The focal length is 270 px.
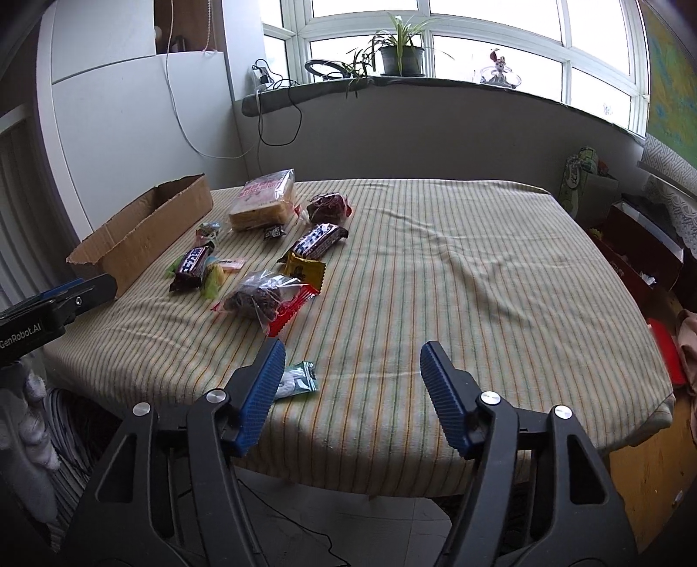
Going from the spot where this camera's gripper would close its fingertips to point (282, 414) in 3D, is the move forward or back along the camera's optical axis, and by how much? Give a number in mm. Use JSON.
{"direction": "forward", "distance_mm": 20}

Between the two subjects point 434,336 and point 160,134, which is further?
point 160,134

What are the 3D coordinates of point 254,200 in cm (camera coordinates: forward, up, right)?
(33.3, 10.1, -12.7)

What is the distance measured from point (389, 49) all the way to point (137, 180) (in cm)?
74.5

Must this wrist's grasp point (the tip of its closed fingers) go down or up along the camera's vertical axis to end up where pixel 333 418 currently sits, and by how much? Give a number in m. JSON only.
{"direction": "down", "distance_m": 0.050}

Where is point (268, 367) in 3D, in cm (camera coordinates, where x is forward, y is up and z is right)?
(9.2, -3.4, -3.0)

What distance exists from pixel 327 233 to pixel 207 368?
0.177 metres

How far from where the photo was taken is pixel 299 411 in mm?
151

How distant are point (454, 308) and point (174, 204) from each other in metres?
0.388

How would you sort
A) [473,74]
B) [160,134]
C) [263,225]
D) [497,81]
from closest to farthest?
[263,225], [160,134], [497,81], [473,74]

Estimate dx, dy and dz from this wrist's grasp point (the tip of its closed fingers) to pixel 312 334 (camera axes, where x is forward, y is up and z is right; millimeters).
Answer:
(72, -8, -30)

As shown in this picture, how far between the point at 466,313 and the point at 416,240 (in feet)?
0.378

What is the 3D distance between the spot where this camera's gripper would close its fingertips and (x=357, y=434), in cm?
5.8

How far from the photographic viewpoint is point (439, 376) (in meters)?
0.088

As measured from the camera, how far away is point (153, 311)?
9.04 inches

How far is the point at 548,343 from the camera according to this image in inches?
6.50

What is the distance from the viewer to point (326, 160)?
0.799m

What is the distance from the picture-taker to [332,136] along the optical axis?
0.746 meters

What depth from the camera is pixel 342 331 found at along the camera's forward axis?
201 mm

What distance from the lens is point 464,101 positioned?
1.974ft

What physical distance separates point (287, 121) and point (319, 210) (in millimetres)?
605

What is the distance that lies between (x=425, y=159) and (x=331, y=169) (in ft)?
0.977

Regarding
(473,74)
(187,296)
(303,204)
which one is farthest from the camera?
(473,74)

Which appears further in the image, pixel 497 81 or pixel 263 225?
pixel 497 81

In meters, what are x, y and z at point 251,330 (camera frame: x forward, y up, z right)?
(0.208, -0.045, -0.081)

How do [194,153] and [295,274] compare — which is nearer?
[295,274]

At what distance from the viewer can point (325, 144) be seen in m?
0.763
